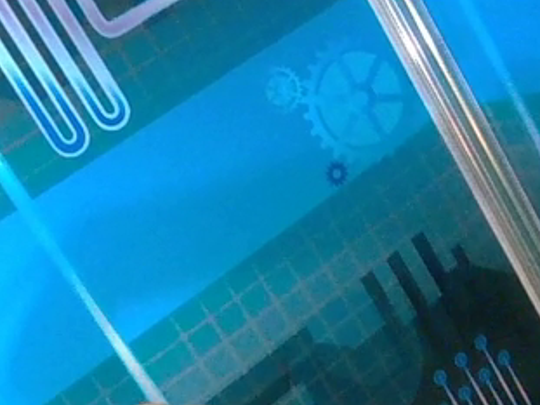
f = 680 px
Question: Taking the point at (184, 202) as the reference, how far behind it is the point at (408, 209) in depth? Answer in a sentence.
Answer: The additional distance from the camera to the point at (408, 209), beyond the point at (184, 202), is 12 cm.

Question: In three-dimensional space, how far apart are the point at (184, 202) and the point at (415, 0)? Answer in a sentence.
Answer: The point at (184, 202) and the point at (415, 0) sit about 37 cm from each other.

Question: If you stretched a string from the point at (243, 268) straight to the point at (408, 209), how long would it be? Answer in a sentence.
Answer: A string stretched from the point at (243, 268) to the point at (408, 209) would measure 23 cm.

